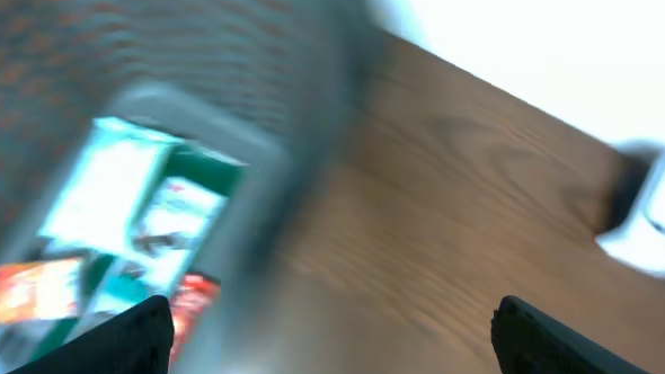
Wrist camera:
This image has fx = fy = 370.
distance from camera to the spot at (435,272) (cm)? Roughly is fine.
45 cm.
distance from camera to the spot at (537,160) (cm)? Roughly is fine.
51 cm.
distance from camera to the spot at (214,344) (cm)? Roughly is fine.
40 cm.
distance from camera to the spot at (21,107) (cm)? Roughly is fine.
32 cm.
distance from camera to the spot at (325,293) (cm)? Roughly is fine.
43 cm.
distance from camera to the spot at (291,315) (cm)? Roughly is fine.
42 cm.
